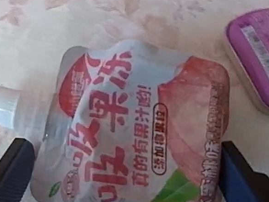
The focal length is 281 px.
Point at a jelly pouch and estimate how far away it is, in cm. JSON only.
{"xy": [133, 136], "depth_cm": 9.8}
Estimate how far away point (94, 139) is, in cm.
9.4
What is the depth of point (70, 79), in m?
0.109
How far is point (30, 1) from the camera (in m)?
0.155
